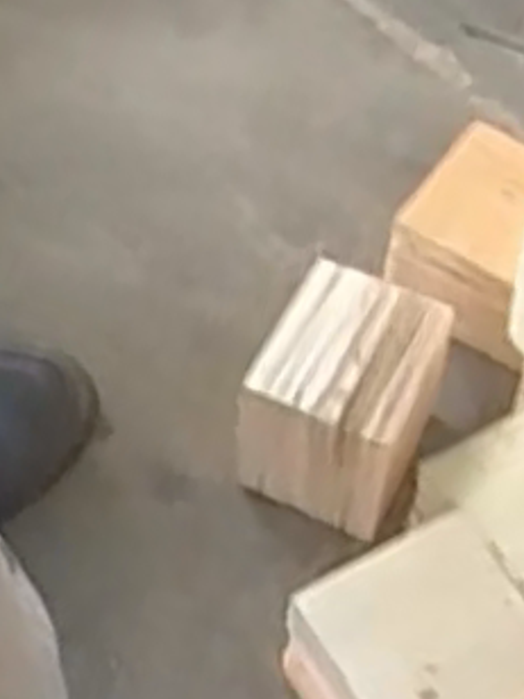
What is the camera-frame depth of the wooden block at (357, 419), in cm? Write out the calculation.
Opposite edges: (384, 278), (287, 508)
Actual size across the view ≈ 13.1 cm
Size in pixels = √((384 - 287)² + (508 - 278)²) = 250 px
Focal length ≈ 1430 px
Distance = focal length · actual size / size in pixels = 1430 · 13.1 / 250 = 74.9 cm
